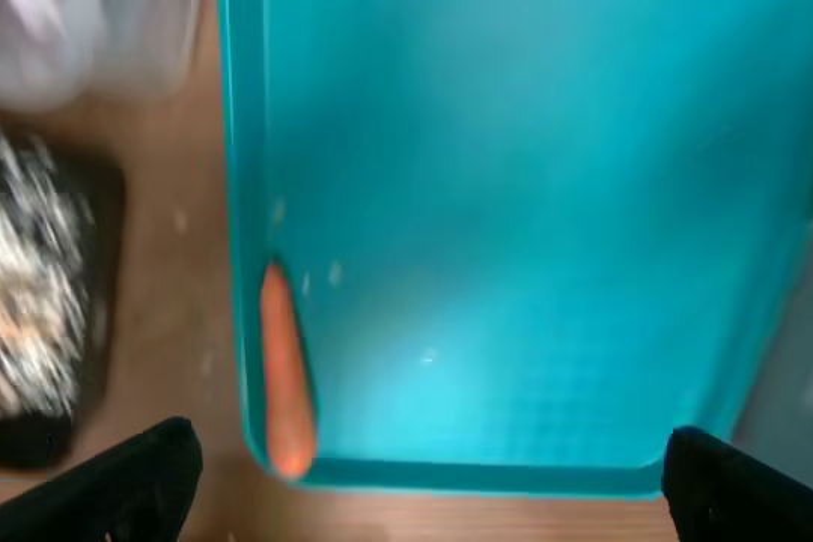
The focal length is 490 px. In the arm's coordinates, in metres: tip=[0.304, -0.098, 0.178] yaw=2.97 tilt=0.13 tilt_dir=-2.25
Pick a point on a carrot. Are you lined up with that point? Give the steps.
Carrot: at (292, 441)
Spot straight below the gripper: (412, 220)
Offset right in the image: about -0.071 m
Offset up in the image: about -0.125 m
Image right, in the arm's axes = (cos(yaw), sin(yaw)) = (cos(2.97), sin(2.97)) = (-0.985, 0.171)
Image up, in the arm's axes = (-sin(yaw), cos(yaw)) = (-0.171, -0.985)
Move = offset right * image right + offset up * image up = -0.071 * (-0.985, 0.171) + (-0.125) * (-0.171, -0.985) = (0.091, 0.111) m
Goal = tip + move = (0.304, -0.098) + (0.091, 0.111) = (0.395, 0.013) m
Length of the move = sqrt(0.091^2 + 0.111^2) = 0.144 m
Lined up (within 0.02 m)? 0.144 >= 0.02, so no
